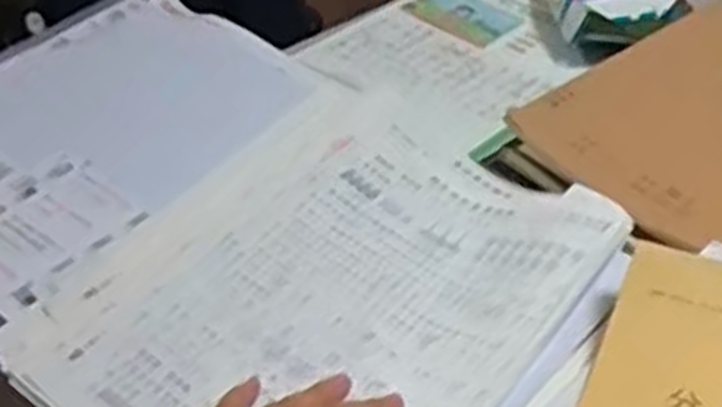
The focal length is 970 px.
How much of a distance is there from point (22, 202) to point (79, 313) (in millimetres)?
106

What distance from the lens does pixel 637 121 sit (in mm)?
628

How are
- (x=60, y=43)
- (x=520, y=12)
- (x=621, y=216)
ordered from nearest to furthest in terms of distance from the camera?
(x=621, y=216) < (x=60, y=43) < (x=520, y=12)

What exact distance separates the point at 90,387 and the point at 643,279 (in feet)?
0.93

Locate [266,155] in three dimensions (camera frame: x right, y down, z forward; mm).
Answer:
(-58, -29, 595)

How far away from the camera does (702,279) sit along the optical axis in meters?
0.50

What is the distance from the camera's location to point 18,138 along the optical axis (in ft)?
2.04

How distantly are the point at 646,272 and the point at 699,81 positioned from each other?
21.4 cm

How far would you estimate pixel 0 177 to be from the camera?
589 millimetres

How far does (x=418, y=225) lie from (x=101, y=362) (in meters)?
0.21

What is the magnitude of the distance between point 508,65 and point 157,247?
13.48 inches

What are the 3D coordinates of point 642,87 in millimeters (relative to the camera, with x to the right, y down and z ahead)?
(183, -74, 653)

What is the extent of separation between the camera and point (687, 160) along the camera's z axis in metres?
0.61

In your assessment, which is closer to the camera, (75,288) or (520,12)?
(75,288)

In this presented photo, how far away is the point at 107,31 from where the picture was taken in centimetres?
72.6

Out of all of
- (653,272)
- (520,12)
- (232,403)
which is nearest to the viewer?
(232,403)

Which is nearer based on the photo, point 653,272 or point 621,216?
point 653,272

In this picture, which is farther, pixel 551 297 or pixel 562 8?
pixel 562 8

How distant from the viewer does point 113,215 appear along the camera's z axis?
1.838 feet

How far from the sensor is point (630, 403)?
17.75 inches

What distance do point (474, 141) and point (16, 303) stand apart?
320 millimetres

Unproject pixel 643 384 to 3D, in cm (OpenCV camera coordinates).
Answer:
(13.3, 8.5, 45.9)

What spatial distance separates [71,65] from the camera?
0.70 meters
